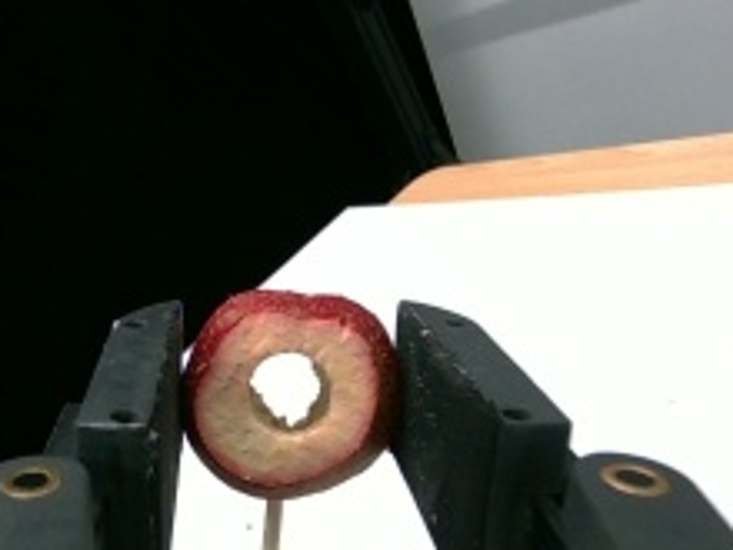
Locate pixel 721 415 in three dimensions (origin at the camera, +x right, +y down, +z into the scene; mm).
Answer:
(126, 51, 288)

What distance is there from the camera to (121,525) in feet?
0.21

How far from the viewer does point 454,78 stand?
74.41 inches

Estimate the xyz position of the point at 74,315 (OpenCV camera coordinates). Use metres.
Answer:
(-0.496, 0.067, 1.171)

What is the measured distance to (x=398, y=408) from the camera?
3.64 inches

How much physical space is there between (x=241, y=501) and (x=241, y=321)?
0.30 metres

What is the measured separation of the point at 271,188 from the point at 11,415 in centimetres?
66.5

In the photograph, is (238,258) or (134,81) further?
(238,258)

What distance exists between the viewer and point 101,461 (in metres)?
0.06

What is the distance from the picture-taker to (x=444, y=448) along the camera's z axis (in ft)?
0.27

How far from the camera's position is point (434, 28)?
6.065 ft

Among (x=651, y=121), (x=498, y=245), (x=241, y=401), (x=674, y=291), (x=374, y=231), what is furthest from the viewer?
(x=651, y=121)

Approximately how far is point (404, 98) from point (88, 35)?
0.69 metres

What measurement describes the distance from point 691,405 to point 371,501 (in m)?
0.13

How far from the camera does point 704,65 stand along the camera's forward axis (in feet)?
5.11

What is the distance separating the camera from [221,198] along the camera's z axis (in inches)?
54.26

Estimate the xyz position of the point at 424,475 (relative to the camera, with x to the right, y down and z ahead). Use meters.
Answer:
(0.007, 0.024, 0.087)

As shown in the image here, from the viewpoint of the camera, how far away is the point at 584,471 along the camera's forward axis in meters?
0.07

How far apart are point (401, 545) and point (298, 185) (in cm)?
126.3

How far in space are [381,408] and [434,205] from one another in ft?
1.62

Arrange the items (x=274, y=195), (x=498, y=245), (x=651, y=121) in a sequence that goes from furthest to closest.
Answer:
(x=651, y=121) > (x=274, y=195) > (x=498, y=245)

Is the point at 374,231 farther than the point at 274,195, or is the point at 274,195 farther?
the point at 274,195
